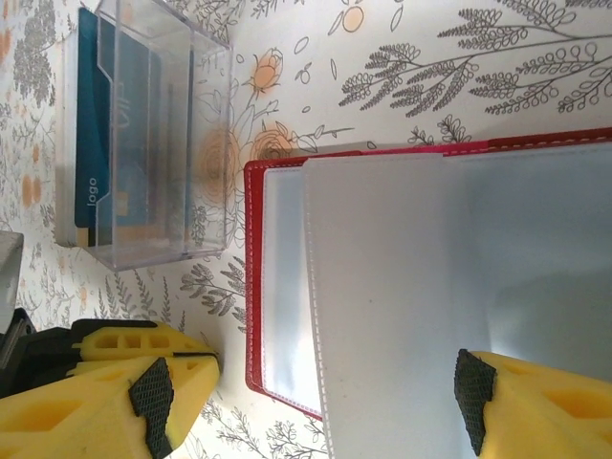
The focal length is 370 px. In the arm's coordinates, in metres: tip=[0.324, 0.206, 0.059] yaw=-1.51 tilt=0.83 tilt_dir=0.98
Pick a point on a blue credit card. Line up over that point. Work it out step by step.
Blue credit card: at (137, 110)
Going straight down, the gripper lands at: (325, 366)
Offset right in the picture: about -0.110 m
Offset up in the picture: about 0.094 m
Picture right, in the arm's axes = (cos(yaw), sin(yaw)) = (cos(-1.51), sin(-1.51)) = (0.061, -0.998)
Picture up, in the arm's axes = (-sin(yaw), cos(yaw)) = (0.998, 0.061)
Move = offset right * picture right + offset up * picture up = -0.110 * (0.061, -0.998) + 0.094 * (0.998, 0.061) = (0.087, 0.116) m
Goal = tip + move = (0.324, 0.206) + (0.087, 0.116) = (0.411, 0.322) m
Distance to move = sqrt(0.087^2 + 0.116^2) = 0.145 m
Lined up before the move (within 0.02 m)? 0.145 >= 0.02, so no
